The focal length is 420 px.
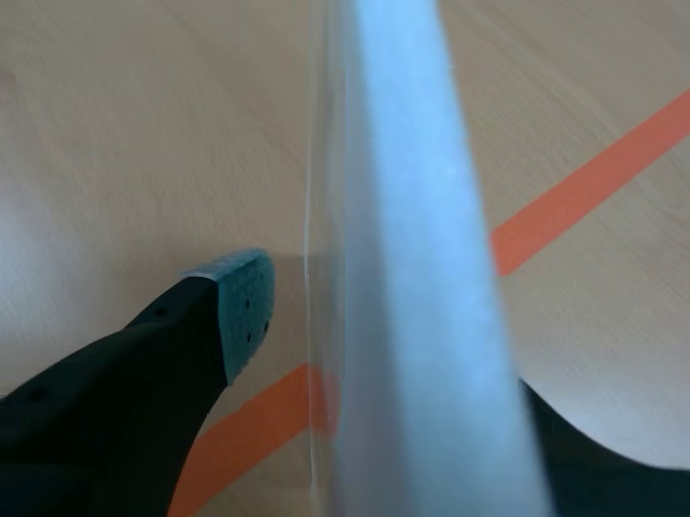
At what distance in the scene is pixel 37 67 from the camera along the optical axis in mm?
223

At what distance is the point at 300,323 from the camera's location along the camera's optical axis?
0.16 meters

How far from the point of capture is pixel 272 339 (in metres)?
0.17

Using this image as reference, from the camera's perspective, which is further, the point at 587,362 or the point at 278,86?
the point at 278,86

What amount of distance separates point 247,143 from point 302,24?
92 millimetres

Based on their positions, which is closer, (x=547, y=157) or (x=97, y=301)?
(x=97, y=301)

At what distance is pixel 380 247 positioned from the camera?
0.15m

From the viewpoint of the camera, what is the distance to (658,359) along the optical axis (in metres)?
0.18

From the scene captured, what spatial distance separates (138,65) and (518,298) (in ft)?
0.76

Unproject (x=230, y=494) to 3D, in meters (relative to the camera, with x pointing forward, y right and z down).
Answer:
(0.147, -0.043, 0.084)

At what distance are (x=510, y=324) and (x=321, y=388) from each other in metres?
0.08

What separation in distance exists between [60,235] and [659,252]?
0.28 m

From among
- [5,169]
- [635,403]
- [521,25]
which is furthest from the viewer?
[521,25]

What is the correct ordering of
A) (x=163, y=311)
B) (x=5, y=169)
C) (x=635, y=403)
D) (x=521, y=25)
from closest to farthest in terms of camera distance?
(x=163, y=311), (x=635, y=403), (x=5, y=169), (x=521, y=25)

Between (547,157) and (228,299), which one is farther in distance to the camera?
(547,157)

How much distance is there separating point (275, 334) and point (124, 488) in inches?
4.07

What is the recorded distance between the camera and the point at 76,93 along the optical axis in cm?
21.7

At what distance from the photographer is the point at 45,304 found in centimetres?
17.0

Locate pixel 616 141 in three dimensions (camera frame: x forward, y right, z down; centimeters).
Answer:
(22.7, 14.4, -6.3)

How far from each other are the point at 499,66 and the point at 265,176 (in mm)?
153

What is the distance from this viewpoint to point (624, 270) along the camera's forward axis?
0.19m

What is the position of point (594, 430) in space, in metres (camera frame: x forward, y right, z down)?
(0.164, 0.096, 0.069)

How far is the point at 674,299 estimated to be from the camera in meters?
0.19
